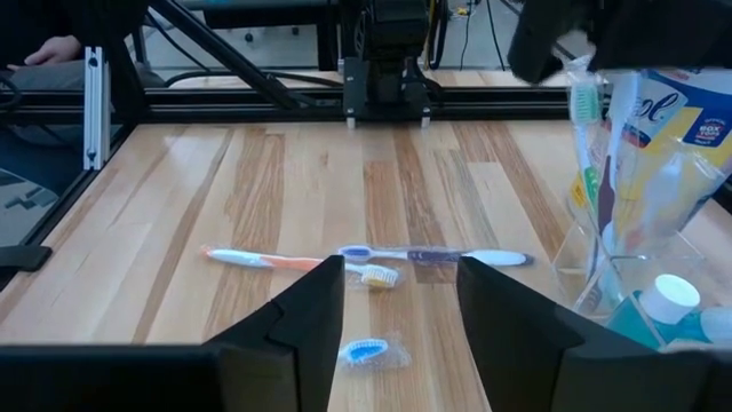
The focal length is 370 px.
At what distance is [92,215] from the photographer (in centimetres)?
39.2

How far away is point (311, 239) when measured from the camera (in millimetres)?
372

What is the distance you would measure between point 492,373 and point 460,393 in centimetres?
21.1

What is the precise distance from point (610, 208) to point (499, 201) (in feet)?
0.51

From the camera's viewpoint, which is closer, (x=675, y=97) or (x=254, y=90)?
(x=675, y=97)

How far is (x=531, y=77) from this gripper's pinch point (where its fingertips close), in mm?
129

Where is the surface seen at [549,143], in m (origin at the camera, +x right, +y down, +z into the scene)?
(0.255, -0.088, 0.510)

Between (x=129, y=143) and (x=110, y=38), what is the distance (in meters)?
0.13

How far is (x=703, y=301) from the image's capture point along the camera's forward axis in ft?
1.06

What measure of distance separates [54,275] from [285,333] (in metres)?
0.38

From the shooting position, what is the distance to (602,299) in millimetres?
296

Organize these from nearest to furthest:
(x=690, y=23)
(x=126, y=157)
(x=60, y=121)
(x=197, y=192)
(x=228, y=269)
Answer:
(x=690, y=23) < (x=228, y=269) < (x=197, y=192) < (x=126, y=157) < (x=60, y=121)

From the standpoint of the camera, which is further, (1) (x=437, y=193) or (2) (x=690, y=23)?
(1) (x=437, y=193)

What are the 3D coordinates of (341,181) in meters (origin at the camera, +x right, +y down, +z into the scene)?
(-0.028, -0.031, 0.441)

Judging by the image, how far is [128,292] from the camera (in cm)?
32.2

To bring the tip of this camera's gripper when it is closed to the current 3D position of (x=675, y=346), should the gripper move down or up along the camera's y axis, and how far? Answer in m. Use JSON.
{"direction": "down", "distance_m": 0.065}

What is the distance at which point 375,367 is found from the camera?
278 mm

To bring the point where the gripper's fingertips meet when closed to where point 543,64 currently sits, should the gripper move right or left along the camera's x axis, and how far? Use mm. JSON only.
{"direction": "right", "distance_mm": 73}

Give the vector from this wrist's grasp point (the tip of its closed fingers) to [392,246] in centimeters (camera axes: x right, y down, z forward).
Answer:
(1.7, 2.0, 25.8)

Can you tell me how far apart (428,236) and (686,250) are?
258 mm

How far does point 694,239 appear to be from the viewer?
1.244 ft

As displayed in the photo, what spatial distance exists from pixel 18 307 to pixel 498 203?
0.46 meters

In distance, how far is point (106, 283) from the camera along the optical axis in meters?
0.33

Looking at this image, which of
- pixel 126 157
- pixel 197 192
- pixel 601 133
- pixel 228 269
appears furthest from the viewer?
pixel 126 157

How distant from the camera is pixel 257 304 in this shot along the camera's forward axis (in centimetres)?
31.5

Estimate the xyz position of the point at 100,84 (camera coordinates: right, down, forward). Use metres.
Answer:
(-0.328, -0.152, 0.455)
